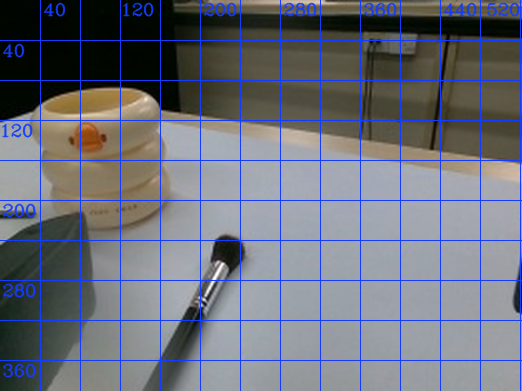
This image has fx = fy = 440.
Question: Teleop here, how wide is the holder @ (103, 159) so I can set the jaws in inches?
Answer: It's about 3.9 inches across.

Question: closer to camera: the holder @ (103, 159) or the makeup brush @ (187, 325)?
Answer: Looks like the makeup brush.

